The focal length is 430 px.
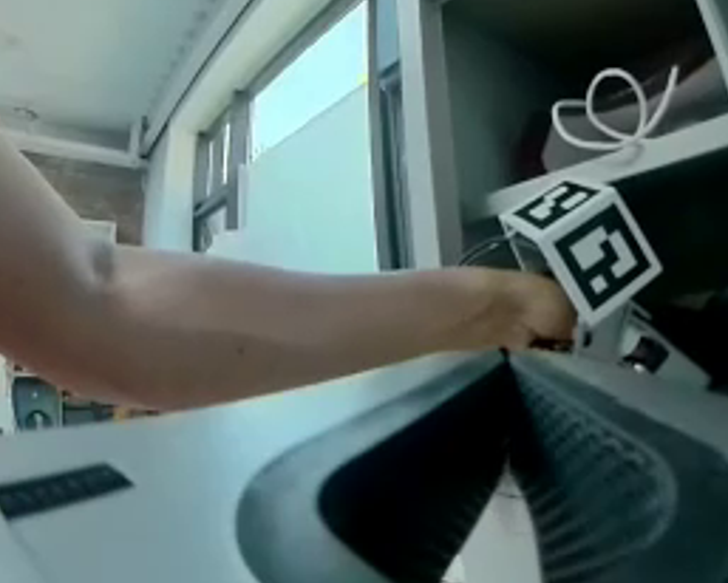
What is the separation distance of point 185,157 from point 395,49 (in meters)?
2.720

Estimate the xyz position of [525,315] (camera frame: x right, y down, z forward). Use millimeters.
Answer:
(107, 20, 287)

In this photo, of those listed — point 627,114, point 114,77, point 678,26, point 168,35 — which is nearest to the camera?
point 627,114

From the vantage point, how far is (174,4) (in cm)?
241.3

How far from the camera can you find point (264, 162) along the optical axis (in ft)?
8.508

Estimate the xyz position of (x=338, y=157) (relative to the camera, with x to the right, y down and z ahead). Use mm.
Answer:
(-134, -592, 1929)

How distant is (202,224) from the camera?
3659mm

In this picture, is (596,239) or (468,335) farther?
(468,335)

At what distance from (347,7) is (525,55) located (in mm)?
1878

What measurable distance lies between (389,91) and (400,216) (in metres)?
0.493

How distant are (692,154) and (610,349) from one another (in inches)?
5.83

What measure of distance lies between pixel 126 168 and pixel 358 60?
337.9 cm

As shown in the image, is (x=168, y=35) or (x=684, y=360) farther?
(x=168, y=35)

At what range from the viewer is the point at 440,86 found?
1.177 ft

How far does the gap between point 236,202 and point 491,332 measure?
9.470ft

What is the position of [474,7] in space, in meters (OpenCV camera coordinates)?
(0.100, -0.289, 0.365)

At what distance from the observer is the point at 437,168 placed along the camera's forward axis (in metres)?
0.356

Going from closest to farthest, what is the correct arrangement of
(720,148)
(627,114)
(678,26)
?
(720,148), (627,114), (678,26)

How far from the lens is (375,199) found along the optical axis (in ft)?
5.116

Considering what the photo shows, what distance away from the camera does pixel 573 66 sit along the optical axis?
50.5 centimetres

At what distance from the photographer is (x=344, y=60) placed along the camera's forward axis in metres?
1.961

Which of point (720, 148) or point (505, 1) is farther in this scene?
point (505, 1)

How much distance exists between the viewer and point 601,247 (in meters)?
0.244
